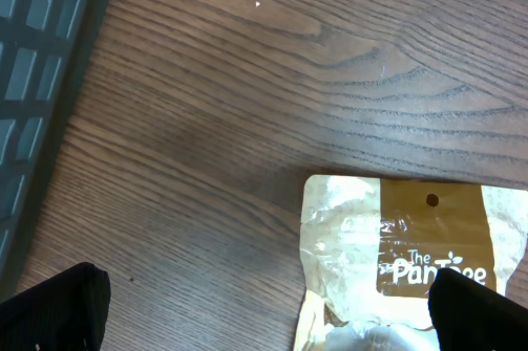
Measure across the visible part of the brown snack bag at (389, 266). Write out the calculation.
Actual size: about 12.9 cm
Endpoints: (303, 262), (511, 273)
Size in the image = sqrt((511 - 303)^2 + (273 - 262)^2) = 208 px
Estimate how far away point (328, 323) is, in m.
0.24
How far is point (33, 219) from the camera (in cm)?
24.8
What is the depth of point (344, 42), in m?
0.22
